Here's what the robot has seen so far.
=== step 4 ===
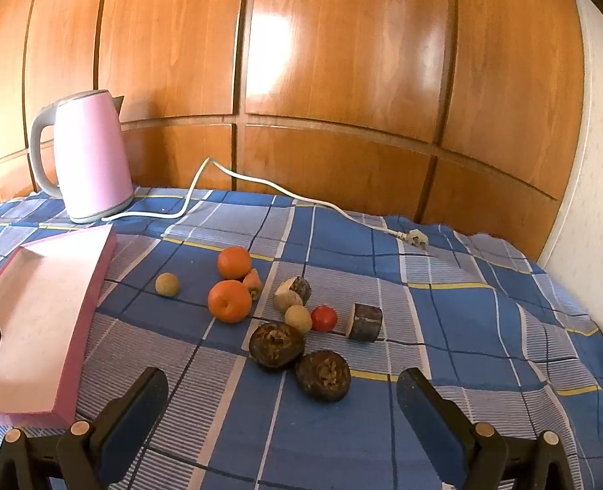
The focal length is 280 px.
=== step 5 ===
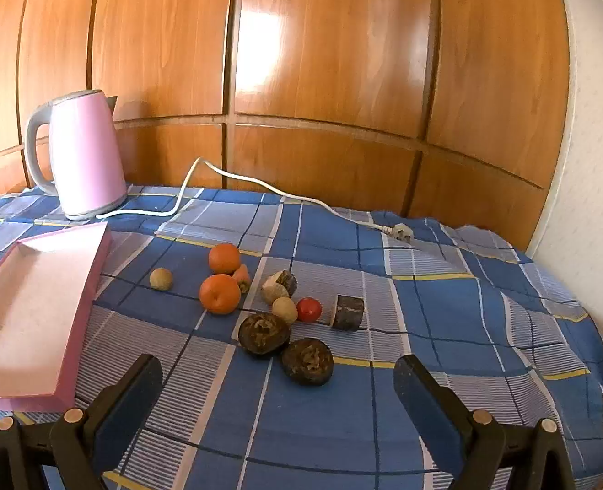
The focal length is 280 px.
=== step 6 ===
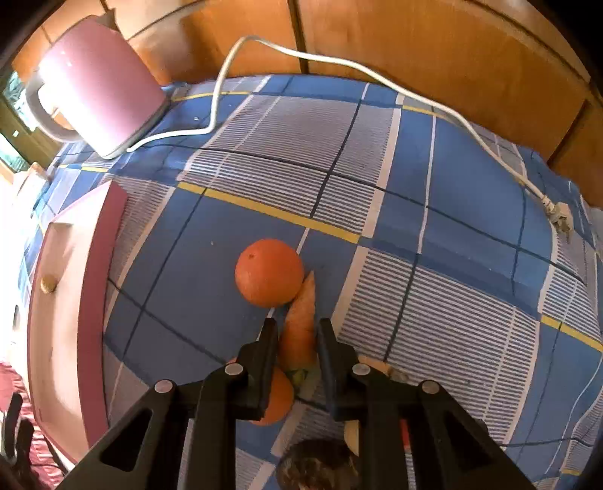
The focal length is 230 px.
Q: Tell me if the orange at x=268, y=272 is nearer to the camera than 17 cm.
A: yes
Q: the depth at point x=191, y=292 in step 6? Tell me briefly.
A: Maybe 14.8 cm.
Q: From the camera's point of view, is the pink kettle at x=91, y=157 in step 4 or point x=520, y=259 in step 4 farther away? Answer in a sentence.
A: Point x=520, y=259 in step 4 is more distant.
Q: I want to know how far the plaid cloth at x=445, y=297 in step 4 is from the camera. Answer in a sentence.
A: The plaid cloth at x=445, y=297 in step 4 sits about 32.2 cm away.
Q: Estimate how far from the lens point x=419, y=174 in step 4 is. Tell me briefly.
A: About 49.8 cm.
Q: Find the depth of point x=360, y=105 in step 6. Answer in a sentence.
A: Its depth is about 18.8 cm.
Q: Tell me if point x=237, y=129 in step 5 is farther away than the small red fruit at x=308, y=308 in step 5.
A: yes
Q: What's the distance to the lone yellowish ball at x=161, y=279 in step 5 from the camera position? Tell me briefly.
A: Estimated at 27.6 cm.
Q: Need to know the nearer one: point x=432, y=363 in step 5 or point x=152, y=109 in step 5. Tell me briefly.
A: Point x=432, y=363 in step 5, I think.
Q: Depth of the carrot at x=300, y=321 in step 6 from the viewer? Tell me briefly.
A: Close to 11.8 cm.
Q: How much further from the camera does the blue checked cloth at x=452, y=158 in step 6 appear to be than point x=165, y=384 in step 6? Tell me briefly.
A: 8.4 cm farther.
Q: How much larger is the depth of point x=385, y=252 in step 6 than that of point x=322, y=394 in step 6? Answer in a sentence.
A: Depth difference is 2.4 cm.
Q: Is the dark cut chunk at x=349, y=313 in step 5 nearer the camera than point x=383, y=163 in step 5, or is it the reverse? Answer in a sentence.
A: It's the dark cut chunk at x=349, y=313 in step 5.
